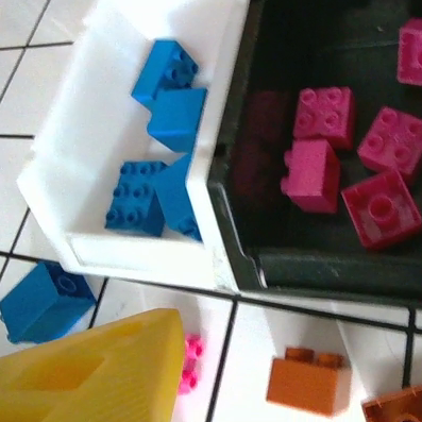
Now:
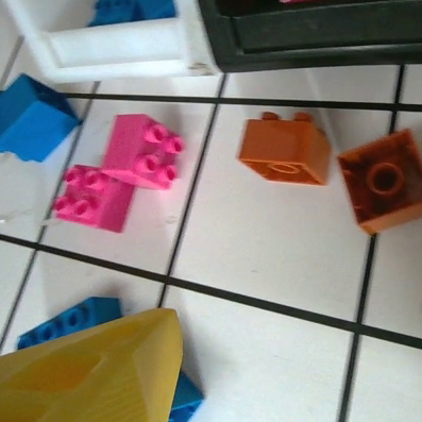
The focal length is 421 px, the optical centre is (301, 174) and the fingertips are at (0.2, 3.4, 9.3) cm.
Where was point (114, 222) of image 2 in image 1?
out of view
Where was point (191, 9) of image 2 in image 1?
[218, 248]
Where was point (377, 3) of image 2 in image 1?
[395, 266]
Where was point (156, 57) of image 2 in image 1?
[179, 273]
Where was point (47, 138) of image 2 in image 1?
[64, 324]
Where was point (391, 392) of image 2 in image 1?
out of view
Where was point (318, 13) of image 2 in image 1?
[340, 265]
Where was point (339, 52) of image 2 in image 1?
[359, 298]
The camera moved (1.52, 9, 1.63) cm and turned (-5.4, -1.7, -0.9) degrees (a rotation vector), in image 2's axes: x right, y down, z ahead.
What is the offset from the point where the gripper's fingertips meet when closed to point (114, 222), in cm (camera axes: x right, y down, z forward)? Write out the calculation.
Same point in image 1: out of view, so can't triangulate
Depth ≈ 22.5 cm
Right of the camera = (x − centre x) × depth / focal length = (114 − 301) × 22.5 / 421 = -10.0 cm
Down from the camera = (y − centre y) × depth / focal length = (222 − 174) × 22.5 / 421 = 2.6 cm
From the fingertips = (right, down, depth) − fingertips = (-10.0, 2.6, 22.5) − (0.2, 3.4, 9.3) = (-10.2, -0.8, 13.2) cm
If I closed now, would that point be between the fingertips? no
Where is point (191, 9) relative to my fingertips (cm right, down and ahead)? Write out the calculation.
Same point in image 1: (218, 248)
Lens distortion: small
Without the rotation = (218, 248) rotated by (5.4, 1.7, 0.9) degrees = (231, 206)
Parallax in y = 206 − 9 = 197 px
Pixels from centre = 206 − 174 = 32 px
Depth = (focal length × move down − pixels from centre × move ahead) / parallax = (421 × 9 − 32 × 1.63) / 197 = (3789 − 52.16) / 197 = 3736.84 / 197 = 19.0 cm
Right of the camera = (x − centre x) × depth / focal length = (191 − 301) × 19.0 / 421 = -5.0 cm
Down from the camera = (y − centre y) × depth / focal length = (9 − 174) × 19.0 / 421 = -7.4 cm
From the fingertips = (right, down, depth) − fingertips = (-5.0, -7.4, 19.0) − (0.2, 3.4, 9.3) = (-5.2, -10.8, 9.7) cm
If I closed now, would that point be between the fingertips? no
